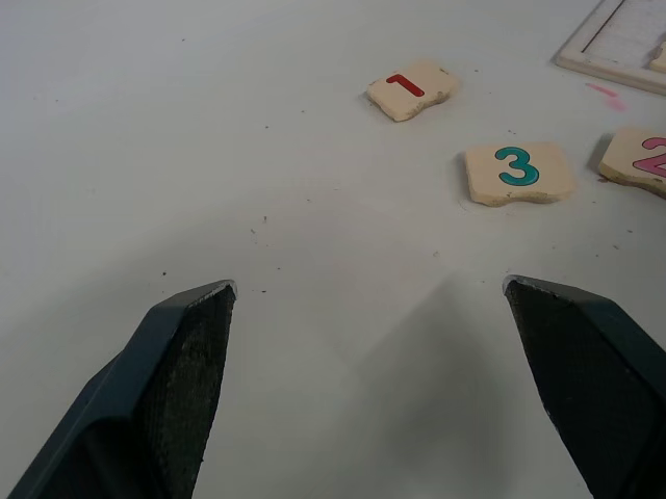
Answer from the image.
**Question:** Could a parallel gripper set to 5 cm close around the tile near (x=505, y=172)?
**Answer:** Yes

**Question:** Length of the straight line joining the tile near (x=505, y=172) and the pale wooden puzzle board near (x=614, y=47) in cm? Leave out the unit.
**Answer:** 11.0

